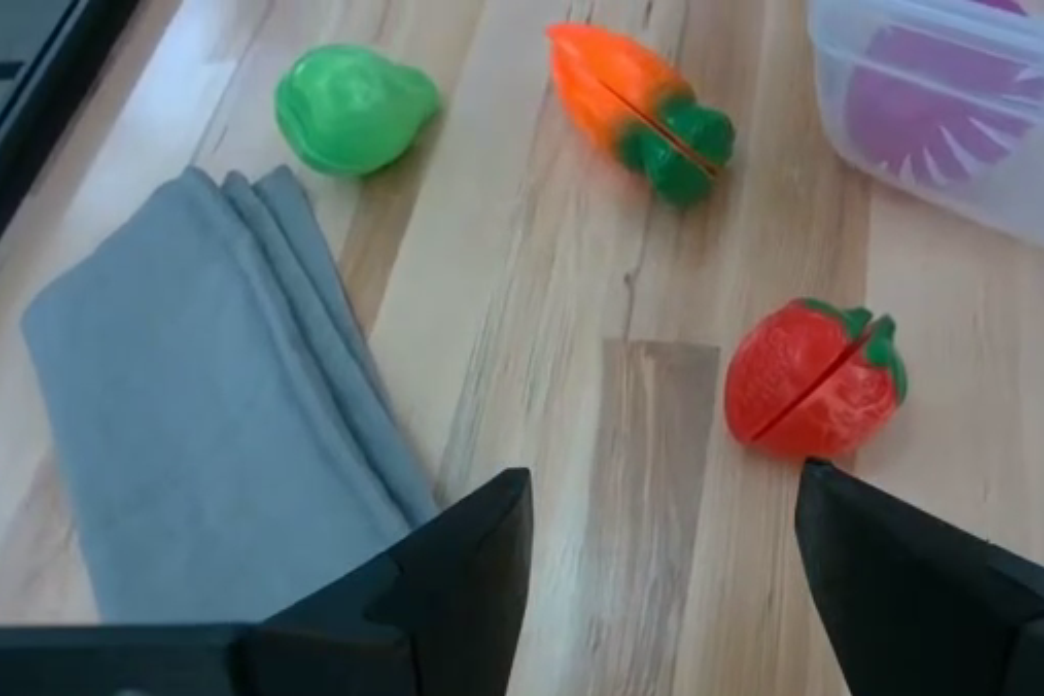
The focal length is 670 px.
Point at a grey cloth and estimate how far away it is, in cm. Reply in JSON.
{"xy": [250, 484], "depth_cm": 21.9}
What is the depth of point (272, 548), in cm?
20.8
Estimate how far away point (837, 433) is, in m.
0.17
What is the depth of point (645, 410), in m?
0.22
